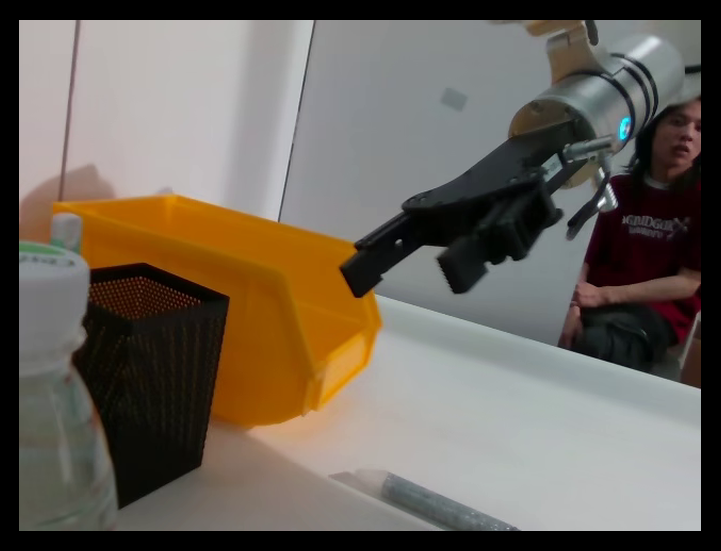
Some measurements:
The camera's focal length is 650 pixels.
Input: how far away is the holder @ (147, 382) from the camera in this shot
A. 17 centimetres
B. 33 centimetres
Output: B
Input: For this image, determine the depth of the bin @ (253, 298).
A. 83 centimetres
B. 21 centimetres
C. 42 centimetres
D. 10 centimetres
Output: C
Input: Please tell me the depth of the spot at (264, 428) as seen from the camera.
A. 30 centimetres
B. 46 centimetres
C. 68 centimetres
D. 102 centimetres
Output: B
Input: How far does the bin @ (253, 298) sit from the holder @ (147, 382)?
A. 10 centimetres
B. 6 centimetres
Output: A
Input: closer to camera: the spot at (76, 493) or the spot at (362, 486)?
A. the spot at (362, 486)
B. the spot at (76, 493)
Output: B
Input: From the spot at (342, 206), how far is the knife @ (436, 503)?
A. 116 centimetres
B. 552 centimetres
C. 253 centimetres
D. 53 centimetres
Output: D
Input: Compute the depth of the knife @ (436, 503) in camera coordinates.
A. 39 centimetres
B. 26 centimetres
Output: A
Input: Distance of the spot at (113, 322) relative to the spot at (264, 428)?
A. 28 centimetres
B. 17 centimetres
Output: B
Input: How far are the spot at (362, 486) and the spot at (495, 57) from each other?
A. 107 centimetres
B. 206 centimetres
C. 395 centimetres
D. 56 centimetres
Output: D
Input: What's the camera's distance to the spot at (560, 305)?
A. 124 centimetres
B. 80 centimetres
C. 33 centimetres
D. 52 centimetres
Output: B
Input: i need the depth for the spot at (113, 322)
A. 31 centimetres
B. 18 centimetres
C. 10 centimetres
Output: A
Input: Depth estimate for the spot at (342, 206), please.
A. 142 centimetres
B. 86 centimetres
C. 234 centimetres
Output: B
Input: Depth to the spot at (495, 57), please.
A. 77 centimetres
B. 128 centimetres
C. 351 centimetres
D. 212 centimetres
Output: A
